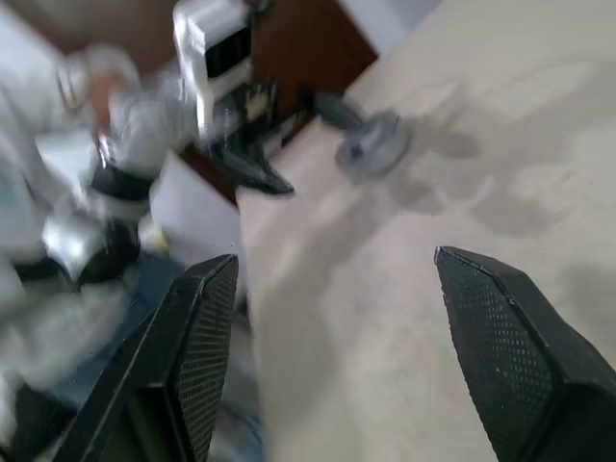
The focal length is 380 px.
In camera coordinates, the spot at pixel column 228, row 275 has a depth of 0.094 m.
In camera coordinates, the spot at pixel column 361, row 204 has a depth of 0.405 m.
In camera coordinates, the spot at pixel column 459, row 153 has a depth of 0.342 m.
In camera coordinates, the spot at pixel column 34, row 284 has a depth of 0.373 m.
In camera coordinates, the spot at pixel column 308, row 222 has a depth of 0.463 m.
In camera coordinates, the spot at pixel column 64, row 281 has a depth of 0.373 m.
